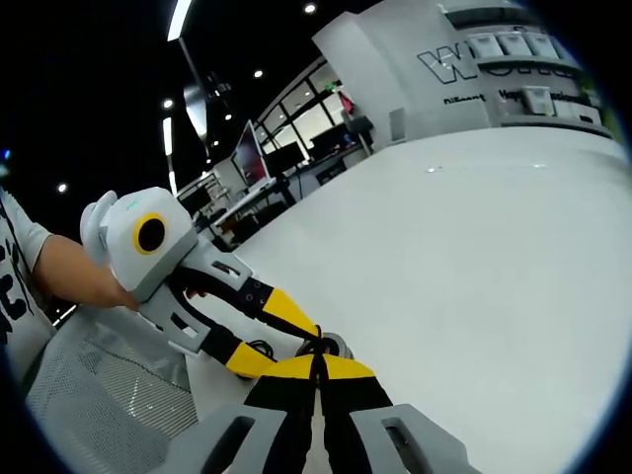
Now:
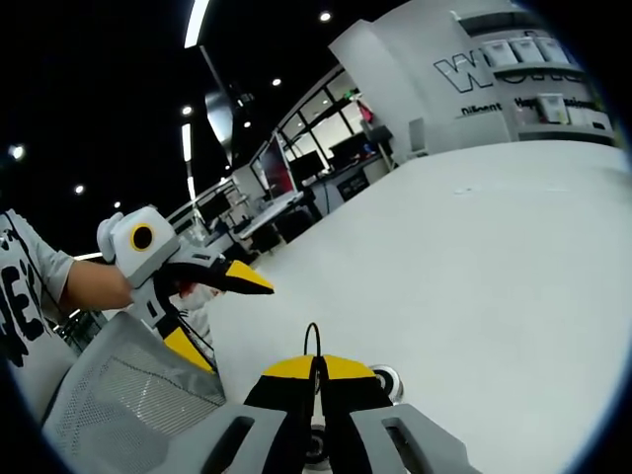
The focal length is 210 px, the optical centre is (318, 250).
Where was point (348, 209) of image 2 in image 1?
[323, 193]
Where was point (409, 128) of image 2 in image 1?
[389, 119]
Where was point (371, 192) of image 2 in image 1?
[348, 175]
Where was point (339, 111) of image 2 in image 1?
[320, 102]
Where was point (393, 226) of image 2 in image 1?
[364, 204]
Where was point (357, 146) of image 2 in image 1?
[338, 137]
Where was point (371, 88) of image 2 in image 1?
[354, 79]
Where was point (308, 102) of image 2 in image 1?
[290, 93]
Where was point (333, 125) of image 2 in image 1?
[314, 117]
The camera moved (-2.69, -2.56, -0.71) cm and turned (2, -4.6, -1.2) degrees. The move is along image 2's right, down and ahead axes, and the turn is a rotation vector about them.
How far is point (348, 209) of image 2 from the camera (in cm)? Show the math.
In image 1: (323, 193)
Lens distortion: small
Corrected for the turn = (323, 193) rotated by (-2, 4.6, 1.2) degrees = (341, 201)
Shift in y = 201 - 209 = -8 px, too small to triangulate
Estimated depth ~ 65.5 cm
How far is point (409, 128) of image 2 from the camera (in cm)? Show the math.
In image 1: (389, 119)
Lens distortion: too large to triangulate
Estimated depth ~ 179.9 cm
